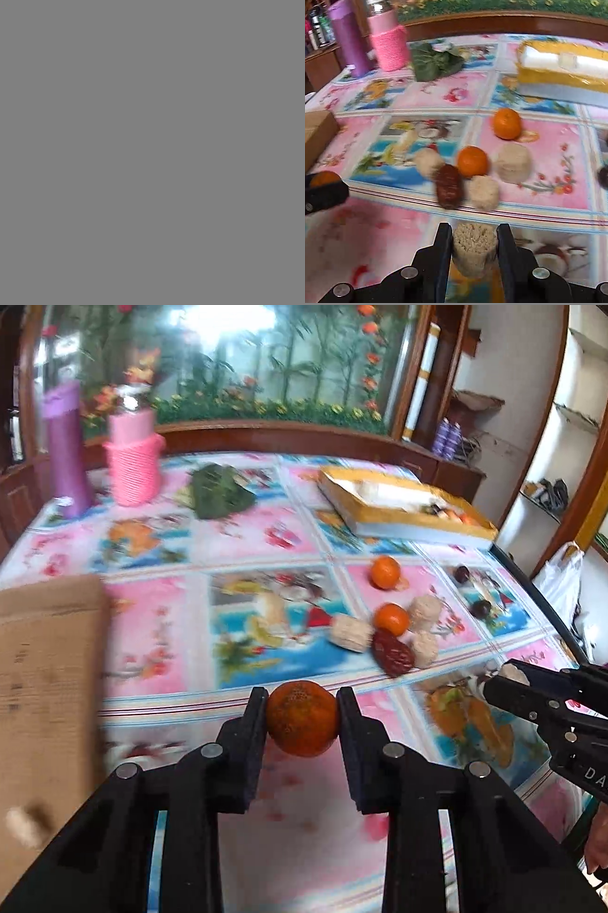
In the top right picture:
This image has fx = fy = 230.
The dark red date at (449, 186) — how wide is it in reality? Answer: I'd put it at 2.7 cm.
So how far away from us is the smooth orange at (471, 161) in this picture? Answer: 20.8 cm, roughly.
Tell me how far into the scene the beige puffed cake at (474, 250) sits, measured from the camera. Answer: Approximately 10.6 cm.
